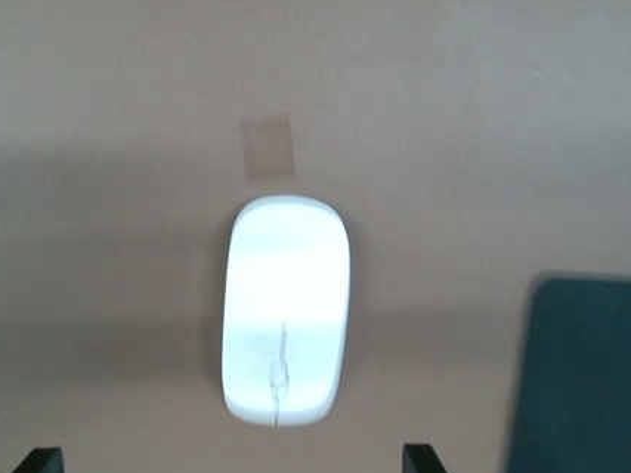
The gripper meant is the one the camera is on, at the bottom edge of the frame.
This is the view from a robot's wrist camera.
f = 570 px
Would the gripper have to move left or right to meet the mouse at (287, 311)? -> right
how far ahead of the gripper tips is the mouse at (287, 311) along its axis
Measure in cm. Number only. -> 12.0
